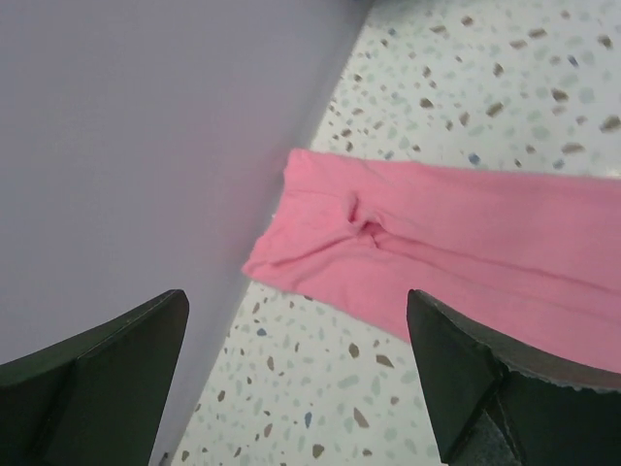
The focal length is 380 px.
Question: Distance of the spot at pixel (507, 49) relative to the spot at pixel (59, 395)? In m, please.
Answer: roughly 0.592 metres

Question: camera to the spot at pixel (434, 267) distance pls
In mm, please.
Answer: roughly 457 millimetres

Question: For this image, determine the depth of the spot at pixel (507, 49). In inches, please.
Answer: roughly 19.6 inches

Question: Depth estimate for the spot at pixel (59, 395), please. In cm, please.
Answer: roughly 7.3 centimetres

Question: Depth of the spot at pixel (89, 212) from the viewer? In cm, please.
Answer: roughly 46.8 centimetres

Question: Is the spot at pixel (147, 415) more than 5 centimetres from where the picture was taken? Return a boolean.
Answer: true

